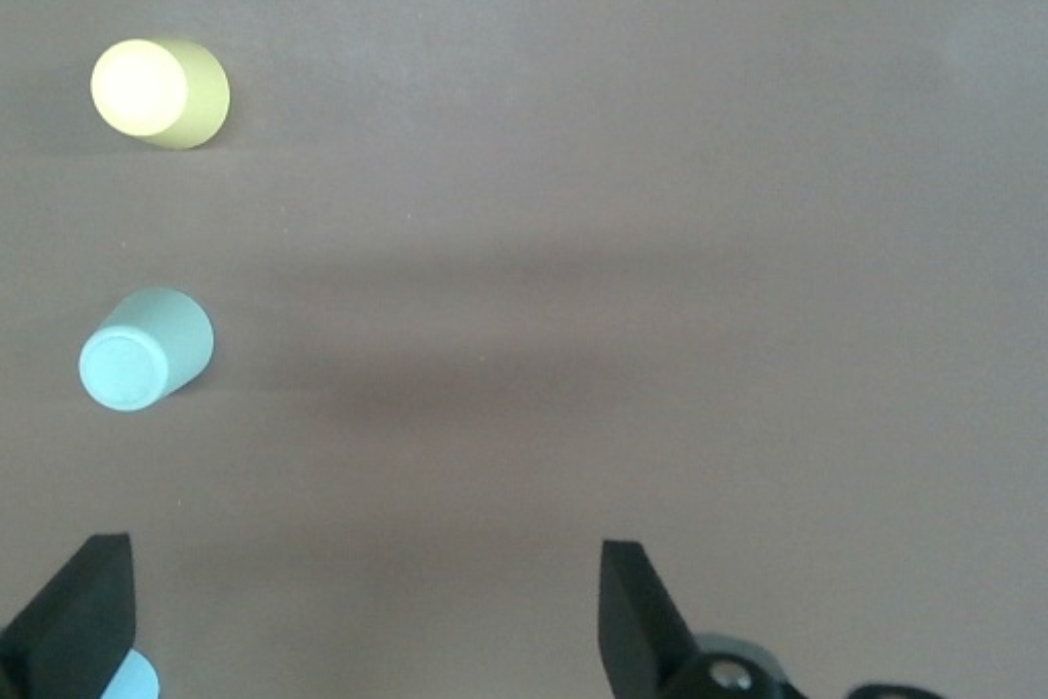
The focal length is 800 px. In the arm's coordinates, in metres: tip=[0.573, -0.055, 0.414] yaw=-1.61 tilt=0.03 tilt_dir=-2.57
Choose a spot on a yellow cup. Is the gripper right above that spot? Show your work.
Yellow cup: at (160, 91)
Going straight down, the gripper lands at: (396, 270)
Error right in the picture: about -0.135 m
Error up in the picture: about 0.122 m
Picture right, in the arm's axes = (cos(yaw), sin(yaw)) = (cos(-1.61), sin(-1.61)) = (-0.039, -0.999)
Picture up, in the arm's axes = (-sin(yaw), cos(yaw)) = (0.999, -0.039)
Move = error right * picture right + error up * picture up = -0.135 * (-0.039, -0.999) + 0.122 * (0.999, -0.039) = (0.127, 0.130) m
Target = tip + move = (0.573, -0.055) + (0.127, 0.130) = (0.700, 0.075) m
Distance to move = sqrt(0.127^2 + 0.130^2) = 0.182 m
Lined up (within 0.02 m)? 0.182 >= 0.02, so no
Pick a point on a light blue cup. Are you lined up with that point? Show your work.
Light blue cup: at (150, 347)
Going straight down, the gripper lands at: (396, 270)
Error right in the picture: about -0.152 m
Error up in the picture: about -0.033 m
Picture right, in the arm's axes = (cos(yaw), sin(yaw)) = (cos(-1.61), sin(-1.61)) = (-0.039, -0.999)
Picture up, in the arm's axes = (-sin(yaw), cos(yaw)) = (0.999, -0.039)
Move = error right * picture right + error up * picture up = -0.152 * (-0.039, -0.999) + (-0.033) * (0.999, -0.039) = (-0.027, 0.153) m
Target = tip + move = (0.573, -0.055) + (-0.027, 0.153) = (0.546, 0.098) m
Distance to move = sqrt((-0.027)^2 + 0.153^2) = 0.155 m
Lined up (within 0.02 m)? 0.155 >= 0.02, so no
